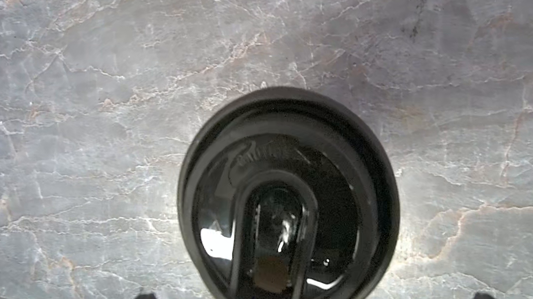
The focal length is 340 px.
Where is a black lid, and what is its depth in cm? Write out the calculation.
Location: (289, 215)
Opposite edges: (191, 255), (386, 158)
Apparent size = √((386 − 191)² + (255 − 158)²) = 218 px
True size ≈ 7.7 cm
Depth = focal length × true size / apparent size = 340 × 7.7 / 218 = 12.0 cm
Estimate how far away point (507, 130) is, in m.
0.219
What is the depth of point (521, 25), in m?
0.211
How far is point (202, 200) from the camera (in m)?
0.117
